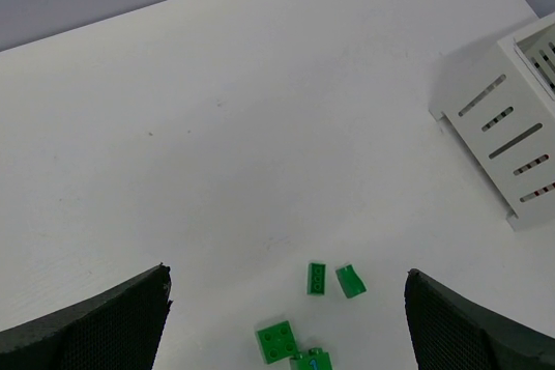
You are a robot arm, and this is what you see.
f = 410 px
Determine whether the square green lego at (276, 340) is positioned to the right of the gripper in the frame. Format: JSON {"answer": false}
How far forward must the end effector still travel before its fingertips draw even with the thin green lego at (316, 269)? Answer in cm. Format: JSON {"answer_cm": 14.8}
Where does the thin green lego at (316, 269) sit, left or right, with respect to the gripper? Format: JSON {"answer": "right"}
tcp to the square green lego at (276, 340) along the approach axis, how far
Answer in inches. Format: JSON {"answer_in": 3.0}
